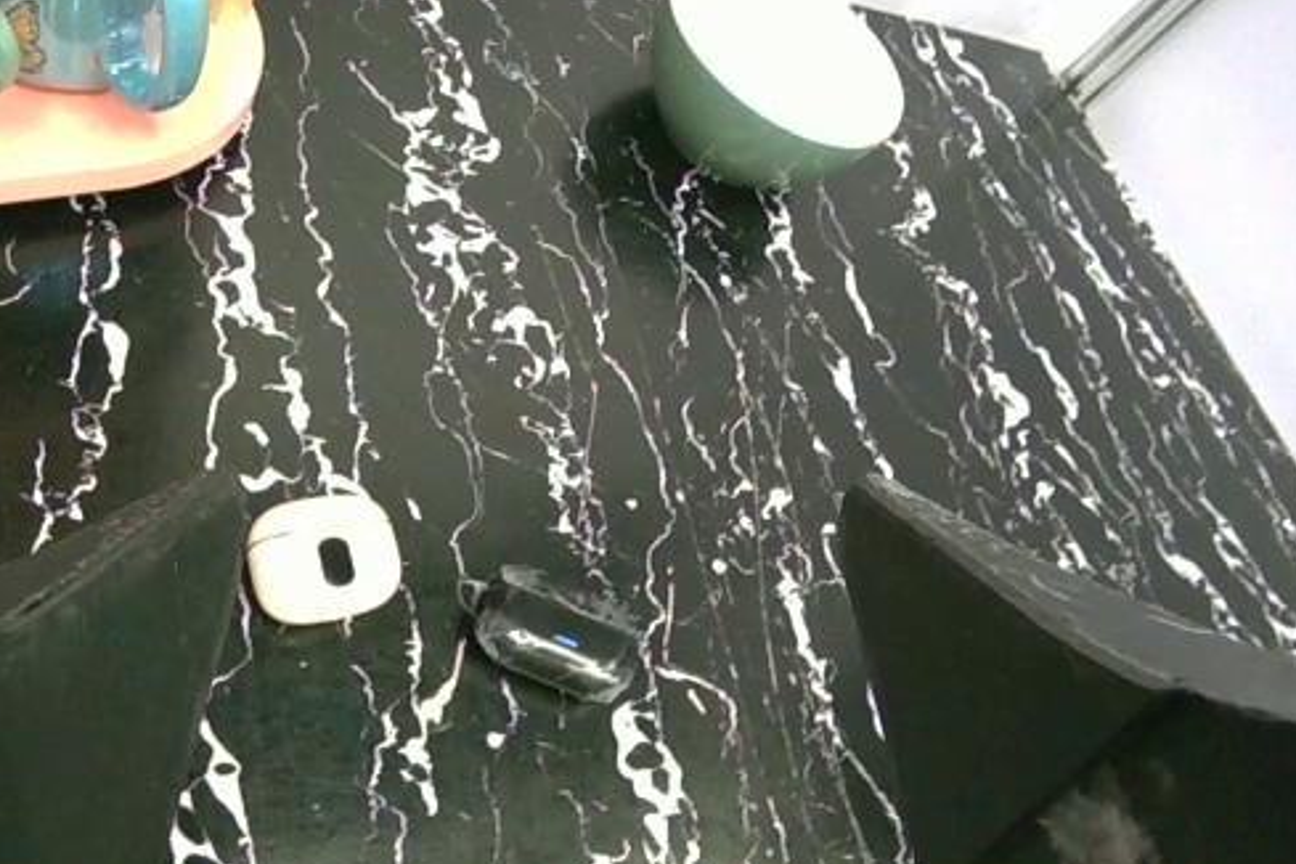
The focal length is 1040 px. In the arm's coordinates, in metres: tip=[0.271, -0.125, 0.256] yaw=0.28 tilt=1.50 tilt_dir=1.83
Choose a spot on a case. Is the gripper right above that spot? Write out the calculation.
Case: pixel (324, 560)
Going straight down, the gripper lands at: (244, 829)
Gap right in the picture ≈ 0.008 m
Gap up in the picture ≈ 0.086 m
Picture right, in the arm's axes = (cos(yaw), sin(yaw)) = (cos(0.28), sin(0.28)) = (0.961, 0.276)
Picture up, in the arm's axes = (-sin(yaw), cos(yaw)) = (-0.276, 0.961)
Move = gap right * picture right + gap up * picture up = 0.008 * (0.961, 0.276) + 0.086 * (-0.276, 0.961) = (-0.016, 0.085) m
New position = tip + move = (0.271, -0.125) + (-0.016, 0.085) = (0.255, -0.040) m
Distance to move = sqrt((-0.016)^2 + 0.085^2) = 0.086 m
Lined up (within 0.02 m)? 0.086 >= 0.02, so no
